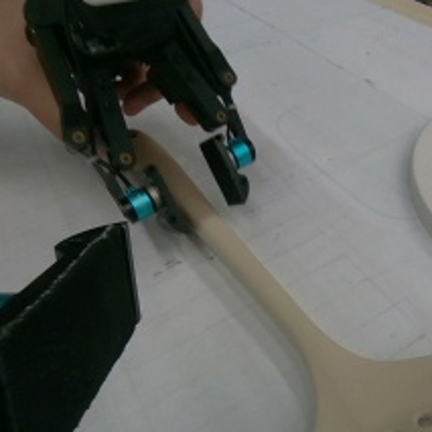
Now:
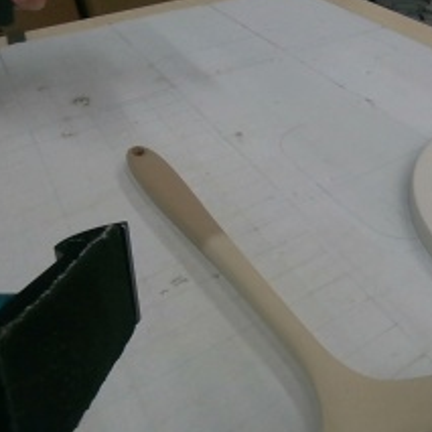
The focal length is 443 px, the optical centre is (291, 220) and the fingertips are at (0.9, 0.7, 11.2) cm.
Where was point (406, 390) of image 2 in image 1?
[404, 371]
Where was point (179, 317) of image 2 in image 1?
[172, 299]
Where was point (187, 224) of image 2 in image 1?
[182, 207]
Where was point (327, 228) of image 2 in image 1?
[324, 209]
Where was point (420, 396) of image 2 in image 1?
[419, 377]
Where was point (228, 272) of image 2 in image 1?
[223, 255]
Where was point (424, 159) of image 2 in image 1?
[425, 138]
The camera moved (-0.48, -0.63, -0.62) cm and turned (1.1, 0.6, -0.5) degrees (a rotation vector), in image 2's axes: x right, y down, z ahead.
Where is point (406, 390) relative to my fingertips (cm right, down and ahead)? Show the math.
Same point in image 1: (404, 371)
Lens distortion: small
Without the rotation = (404, 371) rotated by (-1.1, -0.6, 0.5) degrees = (398, 381)
Parallax in y = 381 - 390 = -9 px, too small to triangulate
Depth by eye ~ 18.4 cm
Right of the camera = (x - centre x) * depth / focal length = (406 - 291) * 18.4 / 443 = 4.8 cm
Down from the camera = (y - centre y) * depth / focal length = (390 - 220) * 18.4 / 443 = 7.1 cm
Offset = (right, down, depth) - fingertips = (4.8, 7.1, 18.4) - (0.9, 0.7, 11.2) = (3.9, 6.4, 7.2) cm
Is that point where the fingertips would close? no
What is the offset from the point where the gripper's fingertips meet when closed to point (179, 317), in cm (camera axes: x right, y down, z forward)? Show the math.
Same point in image 1: (172, 299)
Lens distortion: small
Without the rotation = (172, 299) rotated by (-1.1, -0.6, 0.5) degrees = (166, 307)
Parallax in x = 166 - 179 = -13 px
Pixels from centre = 166 - 291 = -125 px
Depth = (focal length * move right - pixels from centre * move ahead) / parallax = (443 * (-0.48) - (-125) * (-0.62)) / (-13) = (-212.64 - 77.5) / (-13) = -290.14 / (-13) = 22.3 cm
Right of the camera = (x - centre x) * depth / focal length = (179 - 291) * 22.3 / 443 = -5.6 cm
Down from the camera = (y - centre y) * depth / focal length = (317 - 220) * 22.3 / 443 = 4.9 cm
Offset = (right, down, depth) - fingertips = (-5.6, 4.9, 22.3) - (0.9, 0.7, 11.2) = (-6.5, 4.2, 11.1) cm
Is that point where the fingertips would close? no
